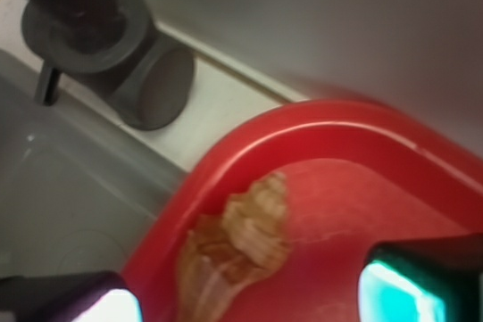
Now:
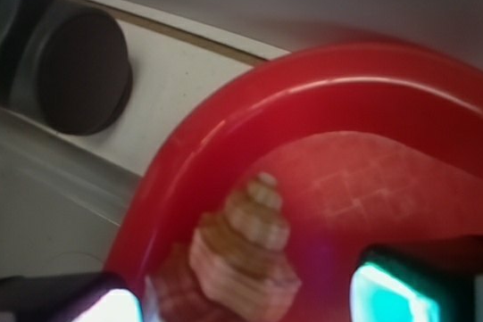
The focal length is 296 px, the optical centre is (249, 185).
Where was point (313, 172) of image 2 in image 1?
[314, 185]
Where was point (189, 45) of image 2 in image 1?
[236, 80]
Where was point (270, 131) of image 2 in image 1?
[289, 150]
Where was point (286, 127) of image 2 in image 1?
[300, 150]
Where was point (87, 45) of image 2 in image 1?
[173, 68]
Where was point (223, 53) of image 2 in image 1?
[260, 91]
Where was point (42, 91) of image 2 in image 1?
[140, 93]
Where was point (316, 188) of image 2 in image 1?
[315, 196]
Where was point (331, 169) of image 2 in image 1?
[327, 184]
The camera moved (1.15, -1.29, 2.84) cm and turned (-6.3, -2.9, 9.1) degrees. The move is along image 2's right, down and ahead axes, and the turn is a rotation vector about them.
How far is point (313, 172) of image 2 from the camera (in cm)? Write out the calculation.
In image 1: (314, 185)
Lens distortion: small
Corrected for the turn = (314, 185) rotated by (6.3, 2.9, -9.1) degrees = (327, 141)
Shift in y = 141 - 172 = -31 px
Pixels from centre = 141 - 185 = -44 px
Depth = (focal length × move down - pixels from centre × move ahead) / shift = (296 × (-1.29) - (-44) × 2.84) / (-31) = (-381.84 - (-124.96)) / (-31) = -256.88 / (-31) = 8.3 cm
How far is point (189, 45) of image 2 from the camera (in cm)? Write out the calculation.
In image 1: (236, 80)
Lens distortion: small
Corrected for the turn = (236, 80) rotated by (6.3, 2.9, -9.1) degrees = (231, 45)
Shift in x = 231 - 189 = 42 px
Pixels from centre = 231 - 249 = -18 px
Depth = (focal length × move right - pixels from centre × move ahead) / shift = (296 × 1.15 - (-18) × 2.84) / 42 = (340.4 - (-51.12)) / 42 = 391.52 / 42 = 9.3 cm
